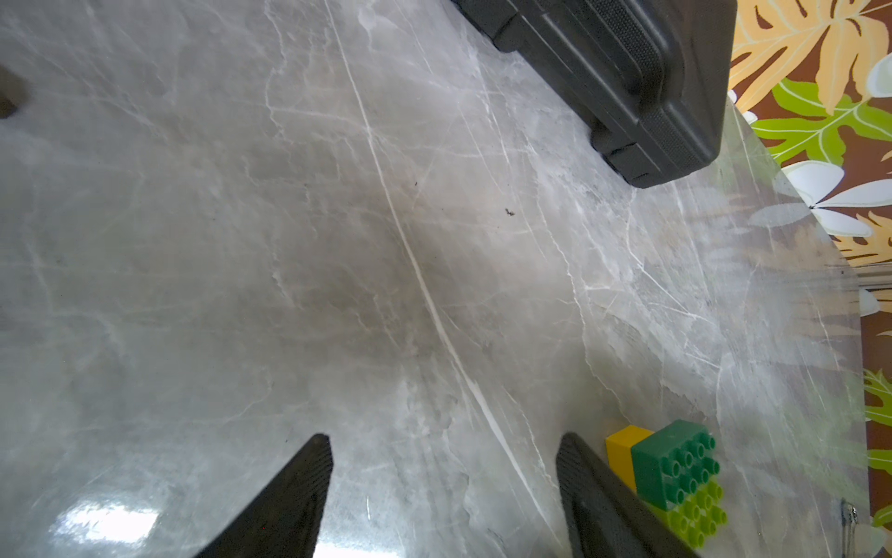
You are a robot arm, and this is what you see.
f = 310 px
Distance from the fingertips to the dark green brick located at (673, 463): 0.195 meters.
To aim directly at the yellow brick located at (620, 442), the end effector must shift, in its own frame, down.
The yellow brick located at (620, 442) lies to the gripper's right.
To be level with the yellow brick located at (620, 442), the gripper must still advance 0.086 meters.
